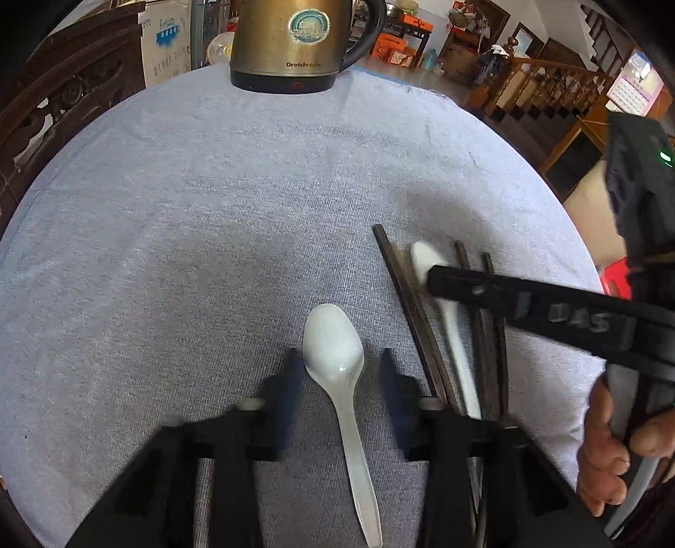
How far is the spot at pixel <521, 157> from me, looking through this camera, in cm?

35.1

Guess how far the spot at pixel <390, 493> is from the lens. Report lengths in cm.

10.1

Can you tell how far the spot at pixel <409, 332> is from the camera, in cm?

14.3

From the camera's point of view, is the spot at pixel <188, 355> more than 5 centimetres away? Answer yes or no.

yes

